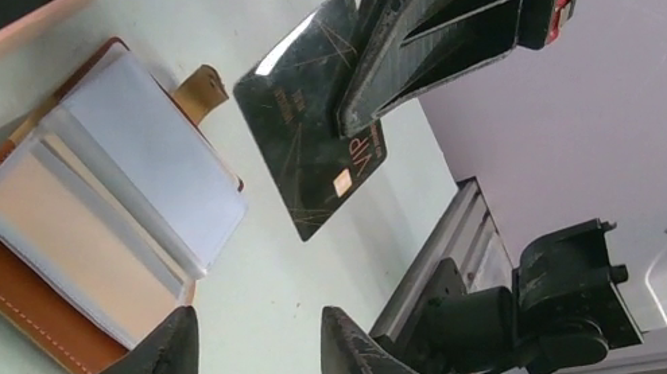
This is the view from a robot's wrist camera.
end effector approach offset of the glossy black card: 8.1 cm
